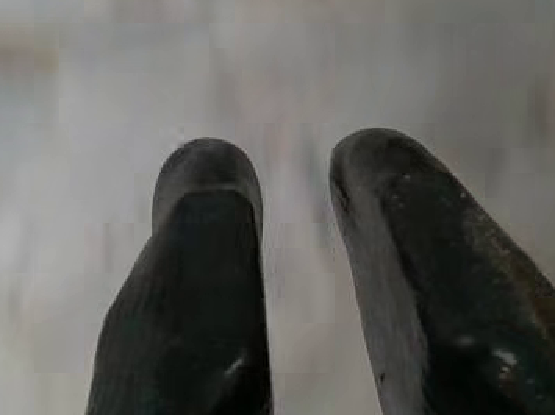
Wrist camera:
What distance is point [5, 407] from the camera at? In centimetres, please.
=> Its depth is about 78.0cm.
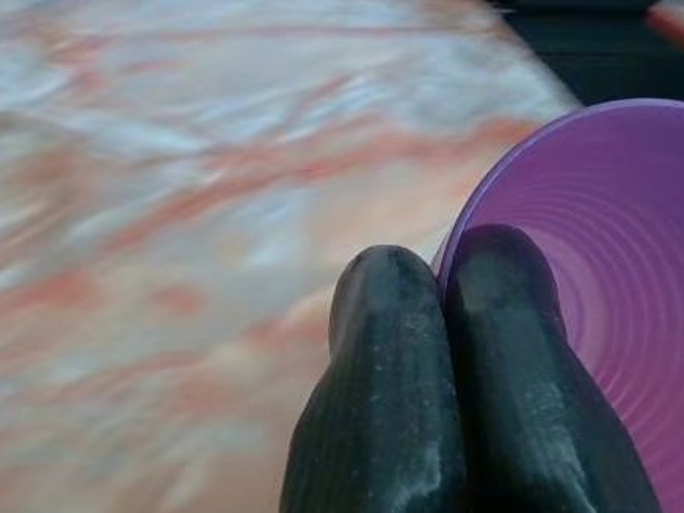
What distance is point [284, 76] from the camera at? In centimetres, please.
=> Its depth is about 51.9cm.
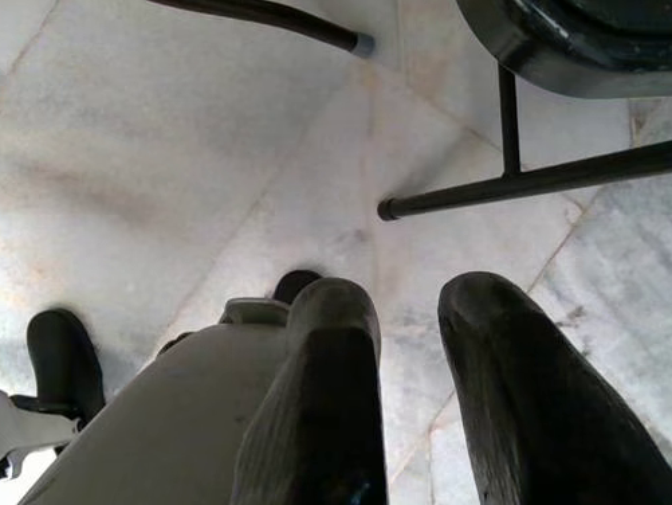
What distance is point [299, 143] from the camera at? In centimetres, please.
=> Its depth is about 62.7cm.
